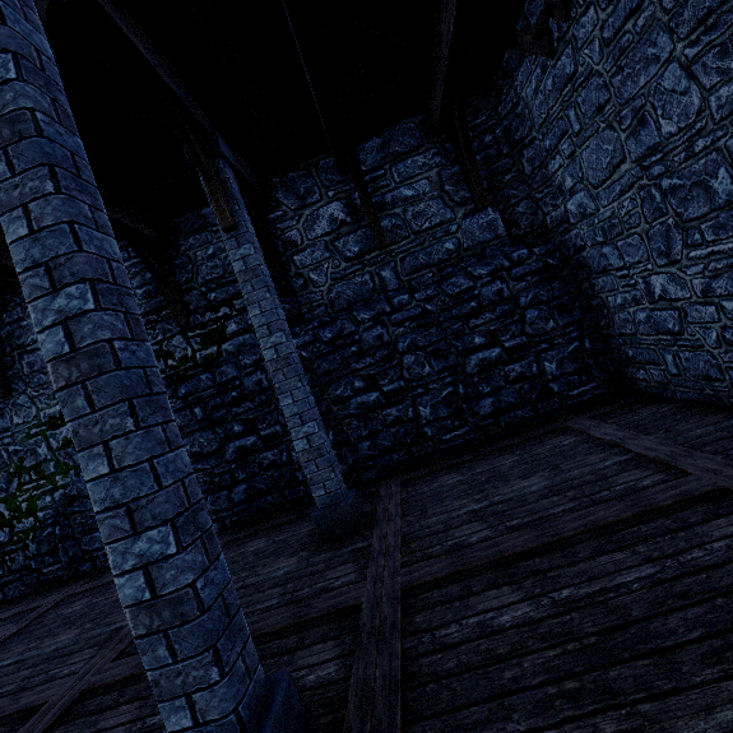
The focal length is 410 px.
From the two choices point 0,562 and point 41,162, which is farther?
point 0,562

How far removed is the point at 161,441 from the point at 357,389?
17.1ft

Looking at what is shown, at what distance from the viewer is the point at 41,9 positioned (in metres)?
2.60

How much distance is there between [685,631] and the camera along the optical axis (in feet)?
6.98

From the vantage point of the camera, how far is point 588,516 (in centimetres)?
346

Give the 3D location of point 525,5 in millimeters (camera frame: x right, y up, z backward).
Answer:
(2239, 5083, -5631)

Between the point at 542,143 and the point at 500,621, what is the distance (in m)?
6.85

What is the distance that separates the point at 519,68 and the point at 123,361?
7.40 meters

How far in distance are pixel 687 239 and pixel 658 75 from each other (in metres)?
1.67

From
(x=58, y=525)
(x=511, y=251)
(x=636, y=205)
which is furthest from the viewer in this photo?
(x=58, y=525)

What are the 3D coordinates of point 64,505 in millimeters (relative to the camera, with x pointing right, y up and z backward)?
(-6108, -2794, -8265)

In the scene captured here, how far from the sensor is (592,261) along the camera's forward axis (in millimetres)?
6459

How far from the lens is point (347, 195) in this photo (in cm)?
759

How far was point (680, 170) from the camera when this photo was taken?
4192 millimetres

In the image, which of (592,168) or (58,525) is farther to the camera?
(58,525)

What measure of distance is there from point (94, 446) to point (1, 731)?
12.0ft

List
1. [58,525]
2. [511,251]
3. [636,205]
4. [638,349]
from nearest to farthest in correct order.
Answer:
1. [636,205]
2. [638,349]
3. [511,251]
4. [58,525]

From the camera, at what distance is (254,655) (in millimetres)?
2194

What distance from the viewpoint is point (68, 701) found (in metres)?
3.56

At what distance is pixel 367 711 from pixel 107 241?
295 cm

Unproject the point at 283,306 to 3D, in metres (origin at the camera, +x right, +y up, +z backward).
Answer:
(-1.60, 1.17, -7.84)

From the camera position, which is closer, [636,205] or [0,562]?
[636,205]

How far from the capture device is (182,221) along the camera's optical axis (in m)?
7.98
